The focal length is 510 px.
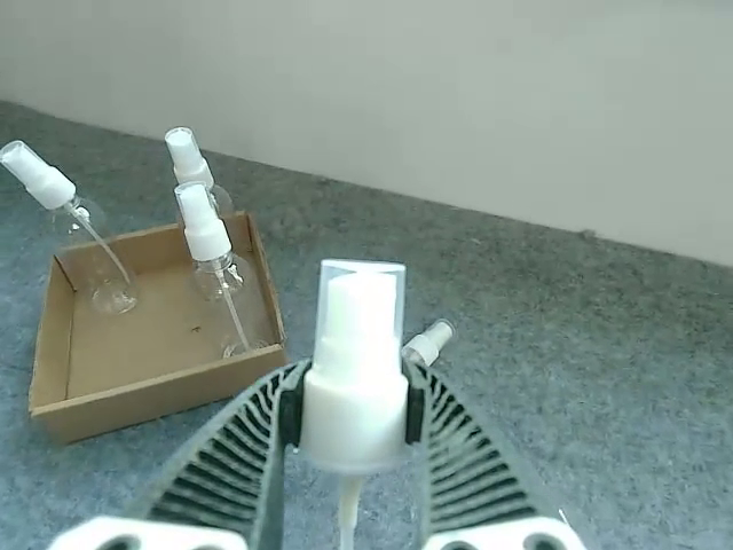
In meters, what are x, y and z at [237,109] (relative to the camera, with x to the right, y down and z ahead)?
(-0.144, -0.169, 0.527)

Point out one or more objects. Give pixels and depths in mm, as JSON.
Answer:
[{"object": "cardboard box", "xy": [150, 395], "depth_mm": 327}]

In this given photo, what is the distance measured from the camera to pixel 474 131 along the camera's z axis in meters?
0.448

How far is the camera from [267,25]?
1.481 ft

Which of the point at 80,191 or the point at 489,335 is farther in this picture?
the point at 80,191

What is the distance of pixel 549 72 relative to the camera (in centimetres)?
39.3

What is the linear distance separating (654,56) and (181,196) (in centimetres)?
32.8

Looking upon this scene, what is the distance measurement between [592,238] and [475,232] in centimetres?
10.6

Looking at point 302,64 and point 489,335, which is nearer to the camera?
point 489,335

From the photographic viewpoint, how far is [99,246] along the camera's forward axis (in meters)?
0.378

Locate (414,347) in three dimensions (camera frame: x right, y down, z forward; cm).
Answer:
(2.4, 5.1, 36.2)

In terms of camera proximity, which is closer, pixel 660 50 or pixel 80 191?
pixel 660 50

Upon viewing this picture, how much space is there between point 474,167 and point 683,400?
9.84 inches

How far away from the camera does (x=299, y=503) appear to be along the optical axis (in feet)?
1.015

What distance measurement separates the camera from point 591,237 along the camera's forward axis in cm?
47.5

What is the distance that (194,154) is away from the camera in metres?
0.339

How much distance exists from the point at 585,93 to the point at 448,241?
0.162 metres

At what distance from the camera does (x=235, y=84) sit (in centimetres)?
50.7
